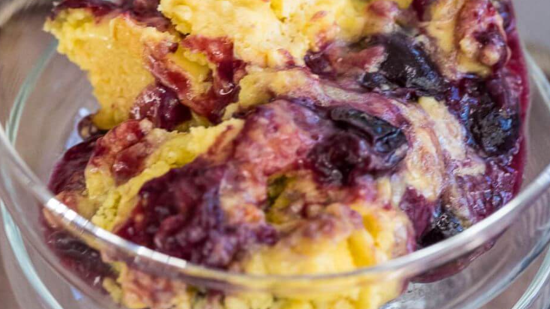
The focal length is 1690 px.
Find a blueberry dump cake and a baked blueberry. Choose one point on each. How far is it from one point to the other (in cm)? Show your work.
Blueberry dump cake: at (286, 123), depth ≈ 25.9 cm
Baked blueberry: at (404, 68), depth ≈ 27.7 cm
Gap in the image plane ≈ 2.1 cm
Depth gap = 27.7 - 25.9 = 1.8 cm
Total distance = sqrt(gap in the image plane^2 + depth gap^2) = sqrt(2.1^2 + 1.8^2) = 2.8 cm
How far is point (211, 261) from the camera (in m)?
0.25
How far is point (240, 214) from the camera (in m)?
0.25
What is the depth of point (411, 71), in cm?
27.8
